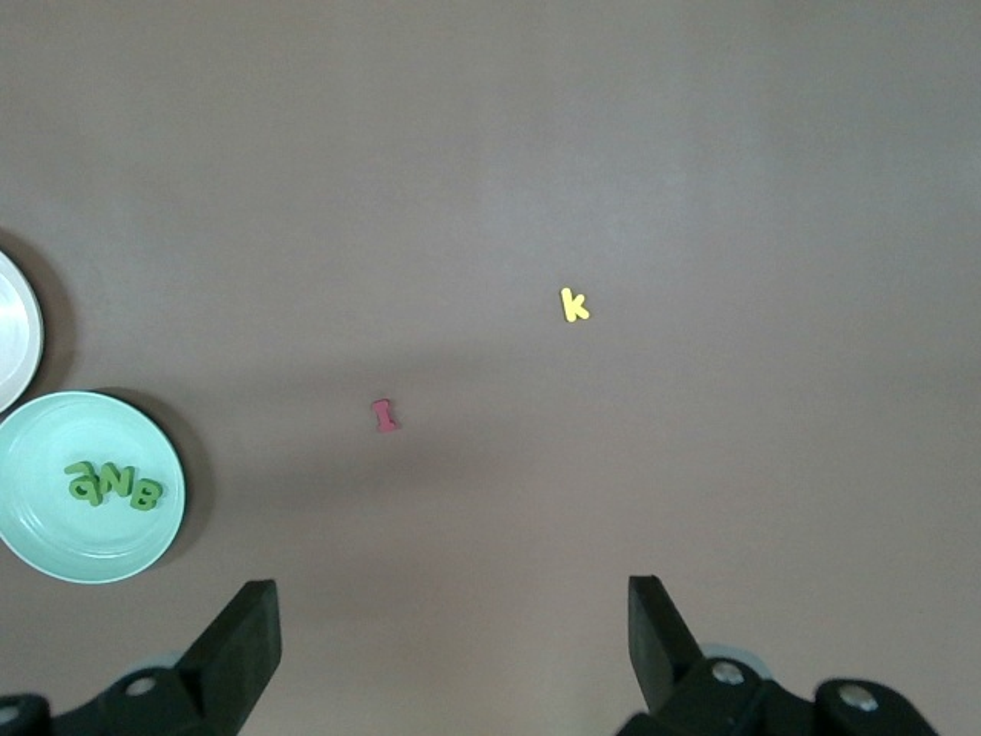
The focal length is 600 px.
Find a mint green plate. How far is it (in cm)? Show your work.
Location: (77, 540)
Opposite edges: (92, 393), (92, 583)
Span in the image = 583 - 393 = 190 px
Real span ≈ 19.7 cm
Distance from the camera = focal length × real span / span in the image = 600 × 19.7 / 190 = 62.2 cm
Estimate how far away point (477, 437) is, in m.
0.61
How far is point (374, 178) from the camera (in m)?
0.57
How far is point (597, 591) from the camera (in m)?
0.63
